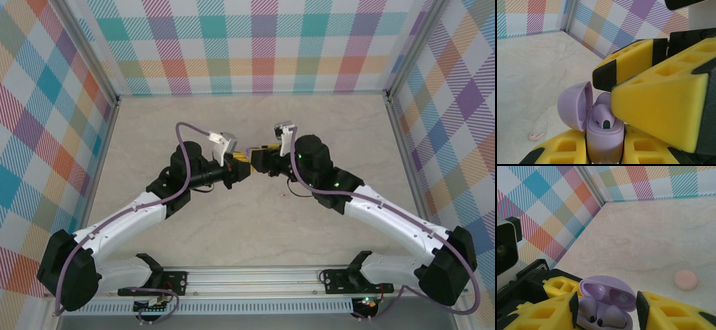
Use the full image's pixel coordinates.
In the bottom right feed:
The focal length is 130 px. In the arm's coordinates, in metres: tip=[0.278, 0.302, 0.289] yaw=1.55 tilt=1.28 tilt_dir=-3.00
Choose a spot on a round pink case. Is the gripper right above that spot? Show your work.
Round pink case: at (685, 280)
Going straight down, the gripper lands at: (614, 304)
Error right in the image ≈ 0.078 m
Error up in the image ≈ 0.130 m
Image right, in the arm's axes = (cos(yaw), sin(yaw)) = (cos(1.55), sin(1.55)) = (0.021, 1.000)
Image up, in the arm's axes = (-sin(yaw), cos(yaw)) = (-1.000, 0.021)
Move = error right * image right + error up * image up = 0.078 * (0.021, 1.000) + 0.130 * (-1.000, 0.021) = (-0.128, 0.081) m
Goal = tip + move = (0.278, 0.302) + (-0.128, 0.081) = (0.150, 0.383) m
Distance to move = sqrt((-0.128)^2 + 0.081^2) = 0.151 m
Lined up (within 0.02 m)? 0.151 >= 0.02, so no
